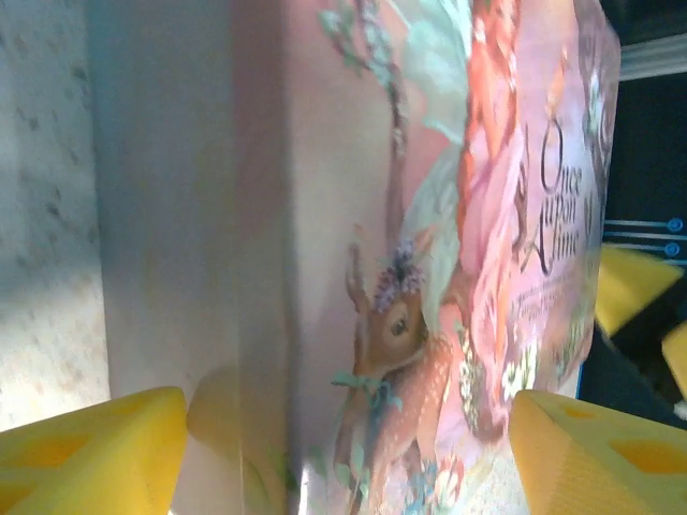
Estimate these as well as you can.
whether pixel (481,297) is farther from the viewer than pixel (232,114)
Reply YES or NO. YES
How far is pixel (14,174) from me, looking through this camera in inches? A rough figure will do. 4
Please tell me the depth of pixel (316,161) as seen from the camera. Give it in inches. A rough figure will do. 3
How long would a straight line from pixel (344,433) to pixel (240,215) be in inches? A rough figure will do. 2
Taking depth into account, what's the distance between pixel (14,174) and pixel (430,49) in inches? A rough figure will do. 4
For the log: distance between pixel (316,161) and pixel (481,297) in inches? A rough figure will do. 3
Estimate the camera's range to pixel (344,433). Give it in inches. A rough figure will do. 3
